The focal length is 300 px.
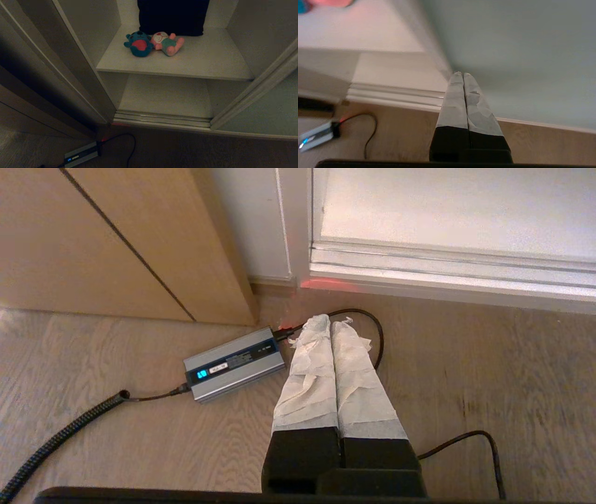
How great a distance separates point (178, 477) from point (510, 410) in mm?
776

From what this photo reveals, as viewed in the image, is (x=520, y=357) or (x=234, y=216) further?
(x=520, y=357)

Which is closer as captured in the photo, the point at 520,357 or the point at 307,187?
the point at 307,187

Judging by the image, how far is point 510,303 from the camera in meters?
0.780

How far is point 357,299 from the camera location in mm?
813

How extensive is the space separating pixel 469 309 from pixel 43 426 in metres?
1.106

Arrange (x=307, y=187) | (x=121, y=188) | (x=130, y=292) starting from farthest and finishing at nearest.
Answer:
1. (x=130, y=292)
2. (x=307, y=187)
3. (x=121, y=188)

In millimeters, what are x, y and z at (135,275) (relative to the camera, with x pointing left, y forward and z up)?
(314, 587, 125)

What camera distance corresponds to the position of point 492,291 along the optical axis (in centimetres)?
74.3

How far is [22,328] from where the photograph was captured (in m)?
0.821

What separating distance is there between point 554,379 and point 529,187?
0.519 metres

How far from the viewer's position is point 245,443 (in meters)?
0.694

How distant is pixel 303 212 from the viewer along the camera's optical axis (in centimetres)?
57.1

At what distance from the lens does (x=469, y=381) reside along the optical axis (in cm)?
72.6

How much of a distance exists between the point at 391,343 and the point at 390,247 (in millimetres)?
249

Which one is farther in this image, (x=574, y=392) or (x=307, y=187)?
(x=574, y=392)

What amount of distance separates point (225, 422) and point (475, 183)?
923 millimetres

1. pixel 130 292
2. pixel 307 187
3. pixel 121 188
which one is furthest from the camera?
pixel 130 292

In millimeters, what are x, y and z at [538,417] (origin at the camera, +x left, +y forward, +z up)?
(-559, 692, -177)

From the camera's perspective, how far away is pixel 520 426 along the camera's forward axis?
27.00 inches

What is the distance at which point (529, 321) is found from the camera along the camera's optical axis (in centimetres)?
77.3

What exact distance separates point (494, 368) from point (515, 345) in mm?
88

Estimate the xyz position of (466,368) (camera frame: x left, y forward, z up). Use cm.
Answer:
(-41.5, 73.8, -6.6)
